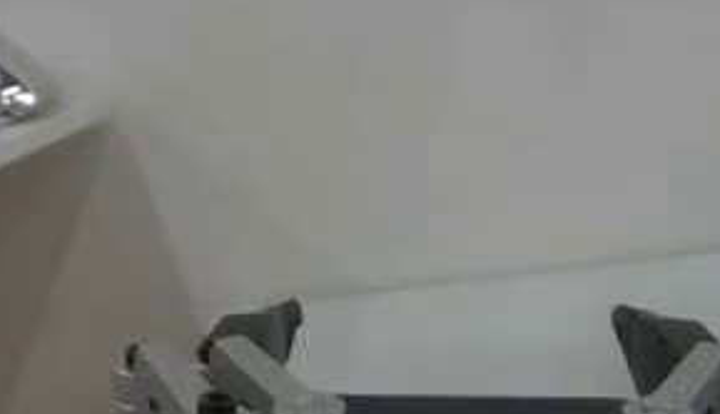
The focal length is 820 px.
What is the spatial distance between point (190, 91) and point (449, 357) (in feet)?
1.09

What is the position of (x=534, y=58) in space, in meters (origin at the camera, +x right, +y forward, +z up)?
(0.151, 0.688, 0.127)

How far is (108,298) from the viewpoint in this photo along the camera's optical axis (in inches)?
32.40

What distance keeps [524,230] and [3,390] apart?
1.788 ft

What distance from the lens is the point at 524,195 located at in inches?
28.46

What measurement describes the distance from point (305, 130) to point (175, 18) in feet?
0.50

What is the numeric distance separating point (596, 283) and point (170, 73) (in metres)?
0.42

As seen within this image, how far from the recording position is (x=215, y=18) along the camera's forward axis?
0.72 m

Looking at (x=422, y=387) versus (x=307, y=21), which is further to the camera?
(x=307, y=21)

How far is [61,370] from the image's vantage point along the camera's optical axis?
85.6cm

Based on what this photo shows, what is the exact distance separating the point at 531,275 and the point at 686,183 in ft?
0.52

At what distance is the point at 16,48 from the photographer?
2.434 ft

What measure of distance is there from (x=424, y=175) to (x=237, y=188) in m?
0.17

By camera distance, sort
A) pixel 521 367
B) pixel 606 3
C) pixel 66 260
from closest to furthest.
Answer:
pixel 521 367
pixel 606 3
pixel 66 260

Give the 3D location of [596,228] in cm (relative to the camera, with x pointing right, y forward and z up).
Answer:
(21.1, 72.0, -1.9)

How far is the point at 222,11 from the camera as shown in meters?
0.72

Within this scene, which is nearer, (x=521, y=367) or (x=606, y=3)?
(x=521, y=367)

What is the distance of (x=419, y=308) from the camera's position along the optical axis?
27.91 inches

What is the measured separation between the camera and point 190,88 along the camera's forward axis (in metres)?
0.75

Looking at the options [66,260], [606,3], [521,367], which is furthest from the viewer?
[66,260]

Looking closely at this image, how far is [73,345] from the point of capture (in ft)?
2.77

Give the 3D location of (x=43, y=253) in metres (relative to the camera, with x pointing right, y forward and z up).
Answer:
(-0.301, 0.821, -0.042)
